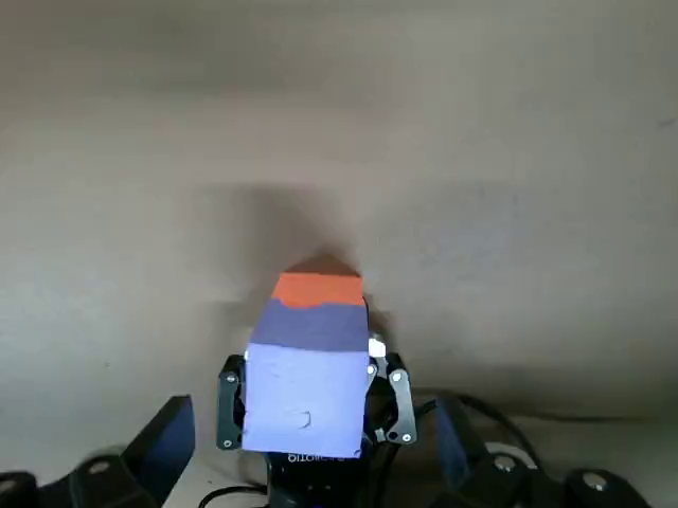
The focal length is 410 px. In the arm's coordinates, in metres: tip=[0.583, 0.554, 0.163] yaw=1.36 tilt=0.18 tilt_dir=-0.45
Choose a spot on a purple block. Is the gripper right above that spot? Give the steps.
Purple block: pixel (304, 396)
Spot straight below the gripper: (327, 339)
Gap right in the picture ≈ -0.011 m
Gap up in the picture ≈ -0.025 m
Picture right, in the arm's axes = (cos(yaw), sin(yaw)) = (cos(1.36), sin(1.36)) = (0.209, 0.978)
Picture up, in the arm's axes = (-sin(yaw), cos(yaw)) = (-0.978, 0.209)
Move = gap right · picture right + gap up · picture up = -0.011 · (0.209, 0.978) + (-0.025) · (-0.978, 0.209) = (0.022, -0.016) m
Target = tip + move = (0.583, 0.554) + (0.022, -0.016) = (0.605, 0.538) m
Distance to move = √(0.022² + (-0.016)²) = 0.027 m
Lined up (within 0.02 m)? 0.027 ≥ 0.02, so no
